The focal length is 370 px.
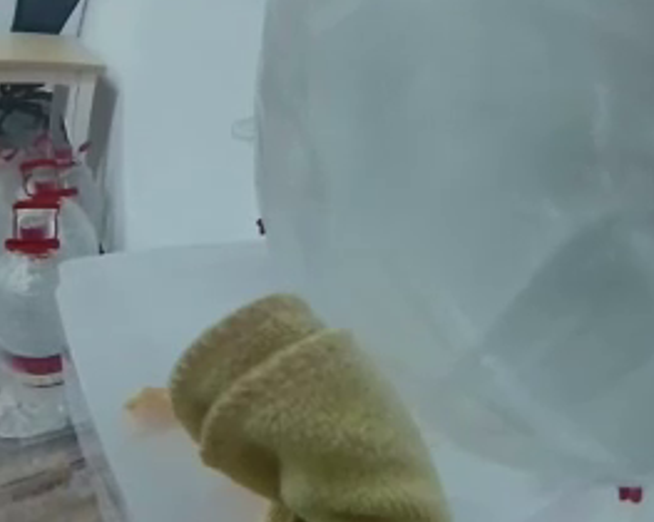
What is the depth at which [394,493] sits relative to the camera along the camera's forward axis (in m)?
0.07

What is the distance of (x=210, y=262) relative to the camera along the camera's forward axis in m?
0.21

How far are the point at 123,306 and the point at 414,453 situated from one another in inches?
5.58

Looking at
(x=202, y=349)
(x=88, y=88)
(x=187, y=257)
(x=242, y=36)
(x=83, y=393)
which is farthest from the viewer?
(x=88, y=88)

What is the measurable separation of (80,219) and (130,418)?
0.99 meters

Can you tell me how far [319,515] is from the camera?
0.07 meters

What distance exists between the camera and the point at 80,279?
0.17 m

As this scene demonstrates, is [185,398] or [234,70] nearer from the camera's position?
[185,398]

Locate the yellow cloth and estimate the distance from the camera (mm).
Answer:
(329, 453), 75 mm

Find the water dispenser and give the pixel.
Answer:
[165, 376]

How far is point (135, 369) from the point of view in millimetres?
132

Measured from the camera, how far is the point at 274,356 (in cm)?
8.6

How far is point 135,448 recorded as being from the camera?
10.3cm

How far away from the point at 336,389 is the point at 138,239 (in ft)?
3.41

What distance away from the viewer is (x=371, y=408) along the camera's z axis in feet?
0.26

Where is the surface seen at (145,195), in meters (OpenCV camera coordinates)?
(-0.444, -0.173, 0.927)

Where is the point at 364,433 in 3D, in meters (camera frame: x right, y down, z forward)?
(0.008, 0.038, 0.076)

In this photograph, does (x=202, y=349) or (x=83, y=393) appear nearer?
(x=202, y=349)

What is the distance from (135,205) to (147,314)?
37.40 inches
